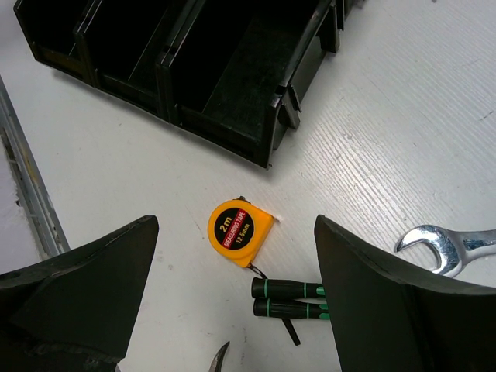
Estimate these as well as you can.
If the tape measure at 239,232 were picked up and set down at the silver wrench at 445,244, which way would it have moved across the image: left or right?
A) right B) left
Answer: A)
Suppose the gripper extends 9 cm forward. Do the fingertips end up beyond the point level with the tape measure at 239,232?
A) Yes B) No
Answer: A)
